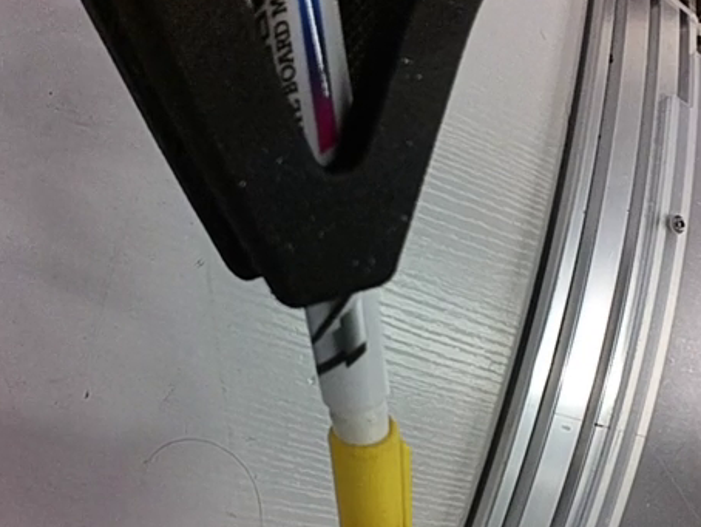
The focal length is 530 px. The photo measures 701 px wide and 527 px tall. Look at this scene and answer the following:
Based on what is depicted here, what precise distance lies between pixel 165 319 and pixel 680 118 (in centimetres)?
30.9

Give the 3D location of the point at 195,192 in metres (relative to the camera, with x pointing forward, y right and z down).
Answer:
(0.066, -0.020, -0.009)

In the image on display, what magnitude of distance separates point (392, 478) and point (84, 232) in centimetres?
17.3

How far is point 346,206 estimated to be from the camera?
5.6 centimetres

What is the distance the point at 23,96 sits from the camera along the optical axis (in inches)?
7.57

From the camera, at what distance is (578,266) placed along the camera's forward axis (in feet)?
0.817

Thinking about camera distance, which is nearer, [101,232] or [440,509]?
[101,232]

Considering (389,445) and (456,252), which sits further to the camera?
(456,252)

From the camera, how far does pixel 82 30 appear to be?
0.201m

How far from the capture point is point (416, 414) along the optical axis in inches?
8.92

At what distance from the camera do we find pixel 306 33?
0.053m

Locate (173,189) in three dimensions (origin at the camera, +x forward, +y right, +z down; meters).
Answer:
(0.208, -0.073, -0.031)

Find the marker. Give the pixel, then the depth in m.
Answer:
[348, 360], 0.068 m

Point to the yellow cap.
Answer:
(371, 492)

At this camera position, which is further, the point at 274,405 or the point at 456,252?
the point at 456,252

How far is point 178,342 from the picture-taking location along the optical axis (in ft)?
0.665

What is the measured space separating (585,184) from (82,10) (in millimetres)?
261

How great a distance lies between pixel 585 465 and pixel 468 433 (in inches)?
2.68

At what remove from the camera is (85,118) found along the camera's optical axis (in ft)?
0.655
